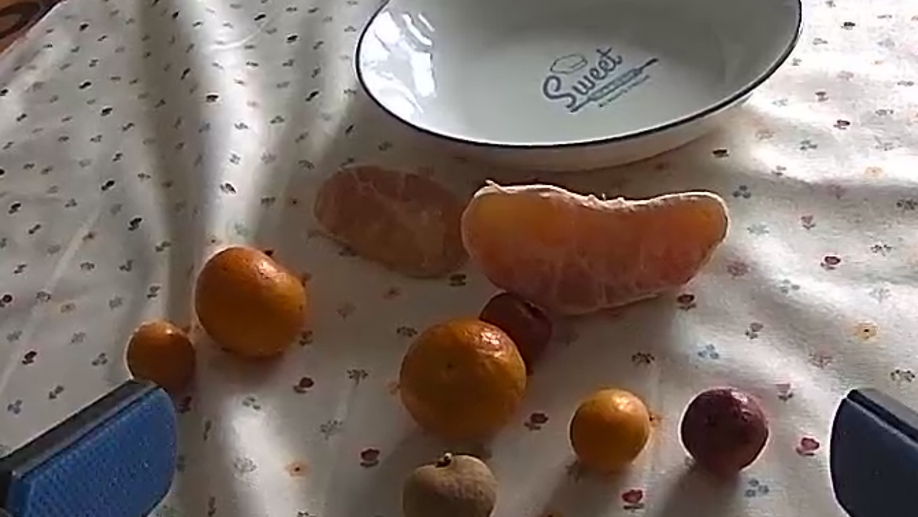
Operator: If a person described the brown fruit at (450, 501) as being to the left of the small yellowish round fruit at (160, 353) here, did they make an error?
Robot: yes
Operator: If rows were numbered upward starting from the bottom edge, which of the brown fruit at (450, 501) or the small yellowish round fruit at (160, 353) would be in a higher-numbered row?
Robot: the small yellowish round fruit
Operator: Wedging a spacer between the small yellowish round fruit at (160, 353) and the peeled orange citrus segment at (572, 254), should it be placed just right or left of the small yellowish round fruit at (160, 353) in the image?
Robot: right
